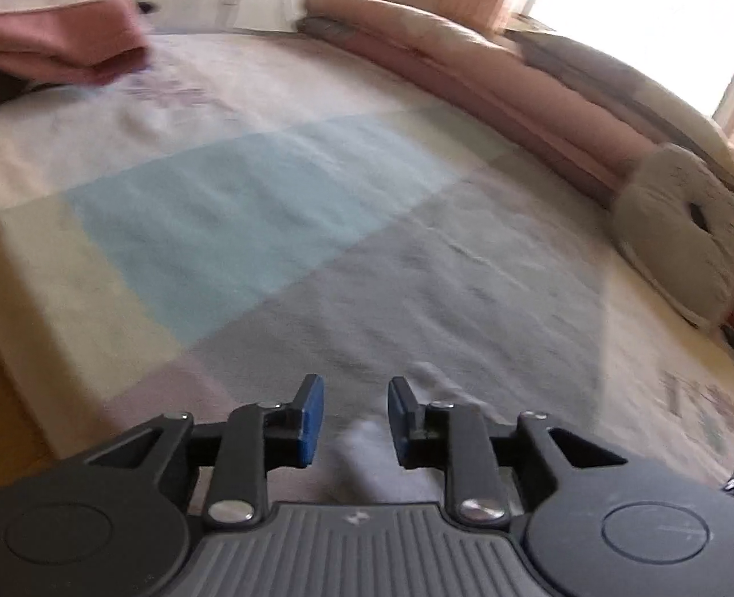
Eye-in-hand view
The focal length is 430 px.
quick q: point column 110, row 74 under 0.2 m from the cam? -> no
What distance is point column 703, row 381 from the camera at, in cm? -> 43.9 cm
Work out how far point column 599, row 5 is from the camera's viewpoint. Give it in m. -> 1.836 m
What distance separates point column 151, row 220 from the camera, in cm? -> 26.6 cm
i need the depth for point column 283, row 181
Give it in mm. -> 364 mm
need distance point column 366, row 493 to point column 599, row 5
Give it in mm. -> 2851 mm
